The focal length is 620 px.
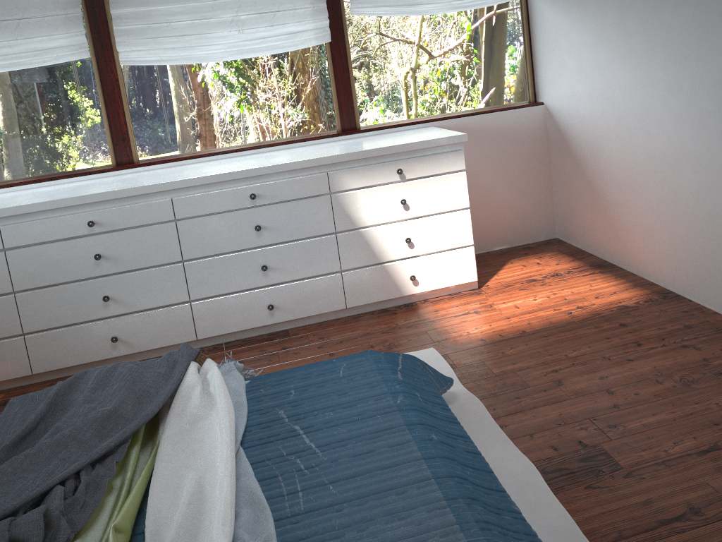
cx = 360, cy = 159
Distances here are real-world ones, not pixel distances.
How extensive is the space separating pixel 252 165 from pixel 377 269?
0.86 m

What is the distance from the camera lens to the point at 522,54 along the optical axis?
4082 mm

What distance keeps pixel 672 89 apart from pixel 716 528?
187 centimetres

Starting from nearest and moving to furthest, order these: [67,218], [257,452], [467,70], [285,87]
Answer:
1. [257,452]
2. [67,218]
3. [285,87]
4. [467,70]

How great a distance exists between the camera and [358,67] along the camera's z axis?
152 inches

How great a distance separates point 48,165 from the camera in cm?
353

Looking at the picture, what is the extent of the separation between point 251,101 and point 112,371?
201 cm

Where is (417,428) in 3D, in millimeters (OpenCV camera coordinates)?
(157, 753, 1722)

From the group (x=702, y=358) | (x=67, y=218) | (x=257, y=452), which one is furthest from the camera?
(x=67, y=218)

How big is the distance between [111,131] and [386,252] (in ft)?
5.72

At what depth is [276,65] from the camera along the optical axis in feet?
12.3

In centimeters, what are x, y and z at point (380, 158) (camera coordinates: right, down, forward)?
(10, 0, 323)

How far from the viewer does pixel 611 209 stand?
3486 mm

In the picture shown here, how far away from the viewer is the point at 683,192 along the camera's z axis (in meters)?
2.89

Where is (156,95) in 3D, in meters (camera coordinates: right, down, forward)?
(-1.20, -0.37, 3.61)

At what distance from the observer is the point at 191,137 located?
3.69 m

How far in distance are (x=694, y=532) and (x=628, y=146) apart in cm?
201

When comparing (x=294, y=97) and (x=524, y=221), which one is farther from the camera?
(x=524, y=221)

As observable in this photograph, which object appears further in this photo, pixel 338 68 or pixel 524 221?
pixel 524 221

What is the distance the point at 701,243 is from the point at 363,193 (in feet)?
5.29

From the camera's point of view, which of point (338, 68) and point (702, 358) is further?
point (338, 68)

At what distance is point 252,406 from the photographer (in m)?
1.94

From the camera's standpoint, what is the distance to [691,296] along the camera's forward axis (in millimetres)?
2956
